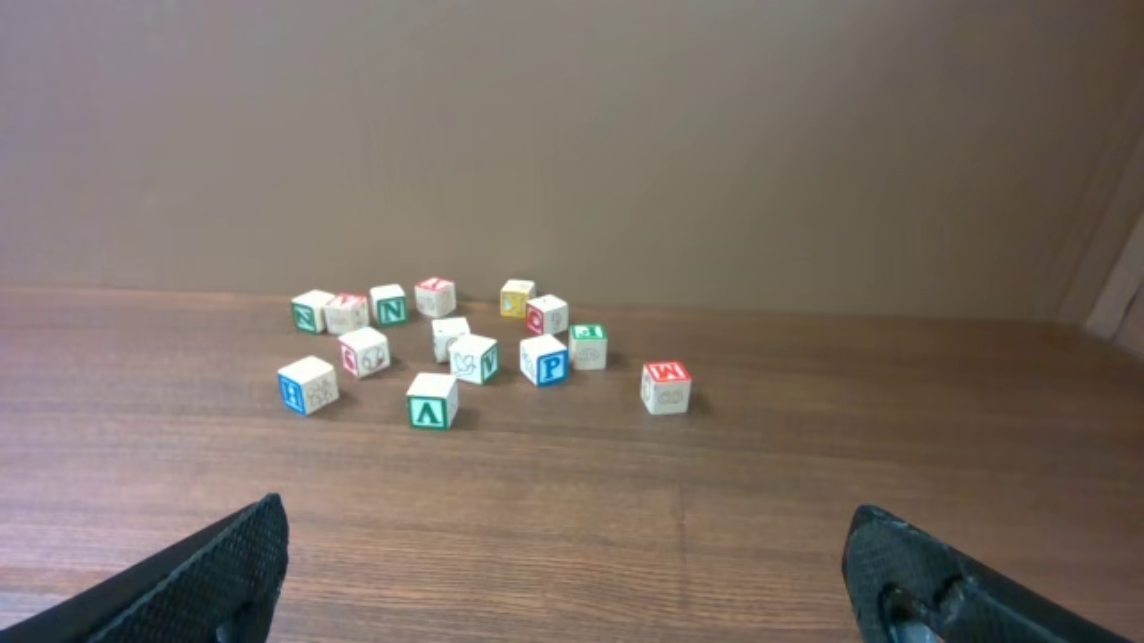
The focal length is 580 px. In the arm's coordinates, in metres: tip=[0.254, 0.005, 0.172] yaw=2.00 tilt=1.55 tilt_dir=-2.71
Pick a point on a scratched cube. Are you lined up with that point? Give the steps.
Scratched cube: at (308, 381)
Where the gripper would land if lowered straight down: below the picture
Gap right in the picture: about -0.189 m
Gap up in the picture: about 0.296 m
Picture right, in the arm's axes = (cos(yaw), sin(yaw)) = (cos(2.00), sin(2.00)) = (-0.416, 0.909)
Picture up, in the arm's axes = (-sin(yaw), cos(yaw)) = (-0.909, -0.416)
Move = gap right * picture right + gap up * picture up = -0.189 * (-0.416, 0.909) + 0.296 * (-0.909, -0.416) = (-0.190, -0.295) m
Goal = tip + move = (0.254, 0.005) + (-0.190, -0.295) = (0.064, -0.290) m
Distance to move = sqrt((-0.190)^2 + (-0.295)^2) = 0.351 m
Lined up (within 0.02 m)? 0.351 >= 0.02, so no
